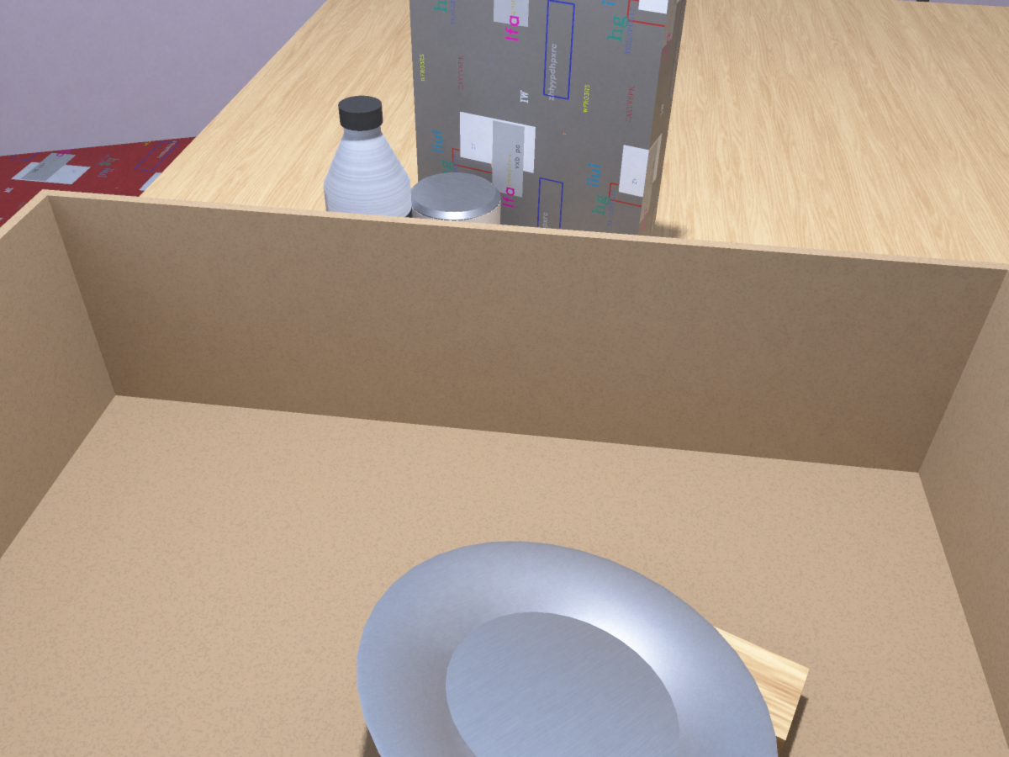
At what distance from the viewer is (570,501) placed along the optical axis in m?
0.599

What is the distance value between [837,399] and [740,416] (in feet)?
0.209

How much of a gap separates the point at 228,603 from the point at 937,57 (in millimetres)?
1223

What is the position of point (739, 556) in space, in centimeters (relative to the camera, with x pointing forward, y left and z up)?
(56.5, -14.8, -11.2)

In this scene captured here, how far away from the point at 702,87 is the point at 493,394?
2.353 ft

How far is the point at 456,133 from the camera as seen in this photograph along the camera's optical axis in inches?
28.74

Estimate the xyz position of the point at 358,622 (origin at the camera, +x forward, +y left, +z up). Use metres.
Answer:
(0.522, 0.085, -0.142)

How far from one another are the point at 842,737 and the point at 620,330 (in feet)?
0.871

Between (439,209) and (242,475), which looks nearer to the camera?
(242,475)

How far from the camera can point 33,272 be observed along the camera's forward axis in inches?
22.07

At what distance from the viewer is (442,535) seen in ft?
1.885

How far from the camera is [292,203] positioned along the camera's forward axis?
912 millimetres

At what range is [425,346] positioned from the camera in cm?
60.8

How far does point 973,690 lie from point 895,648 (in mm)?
43

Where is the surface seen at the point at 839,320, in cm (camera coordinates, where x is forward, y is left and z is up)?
(55.5, -20.8, 3.6)

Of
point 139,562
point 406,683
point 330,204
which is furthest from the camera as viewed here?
point 330,204

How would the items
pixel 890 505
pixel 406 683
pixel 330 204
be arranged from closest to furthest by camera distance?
pixel 406 683, pixel 890 505, pixel 330 204

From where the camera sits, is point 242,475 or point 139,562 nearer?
point 139,562

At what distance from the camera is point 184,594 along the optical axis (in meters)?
0.536

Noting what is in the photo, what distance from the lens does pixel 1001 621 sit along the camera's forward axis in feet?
1.607

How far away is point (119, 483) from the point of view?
0.605m

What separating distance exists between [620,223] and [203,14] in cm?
231.0

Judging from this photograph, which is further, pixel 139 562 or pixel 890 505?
pixel 890 505
